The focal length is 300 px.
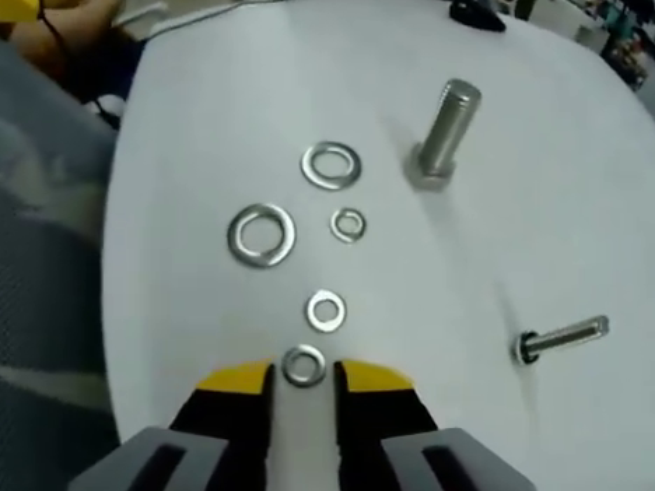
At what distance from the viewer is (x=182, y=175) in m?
0.164

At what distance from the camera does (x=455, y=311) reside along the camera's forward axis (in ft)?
0.459

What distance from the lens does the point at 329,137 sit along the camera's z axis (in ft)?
0.599

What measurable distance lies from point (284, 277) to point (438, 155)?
0.341 ft

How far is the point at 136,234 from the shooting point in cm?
14.5

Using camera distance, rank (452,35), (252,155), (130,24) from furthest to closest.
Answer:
(130,24), (452,35), (252,155)

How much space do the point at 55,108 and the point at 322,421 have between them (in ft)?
0.845

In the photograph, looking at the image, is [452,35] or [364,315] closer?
[364,315]

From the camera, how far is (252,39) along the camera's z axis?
24.1 centimetres

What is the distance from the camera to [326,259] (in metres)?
0.147

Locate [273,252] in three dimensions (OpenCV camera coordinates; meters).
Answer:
(-0.027, 0.004, 0.146)

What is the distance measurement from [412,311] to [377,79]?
18.6 centimetres

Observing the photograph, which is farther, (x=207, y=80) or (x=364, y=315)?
(x=207, y=80)

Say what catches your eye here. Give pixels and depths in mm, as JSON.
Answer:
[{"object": "small washer", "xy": [305, 365], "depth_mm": 125}]

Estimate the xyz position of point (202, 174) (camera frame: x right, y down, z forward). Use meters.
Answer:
(-0.075, -0.043, 0.165)

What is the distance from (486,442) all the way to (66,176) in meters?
0.313

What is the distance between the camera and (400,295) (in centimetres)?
14.2

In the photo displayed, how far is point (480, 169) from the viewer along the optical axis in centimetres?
18.2
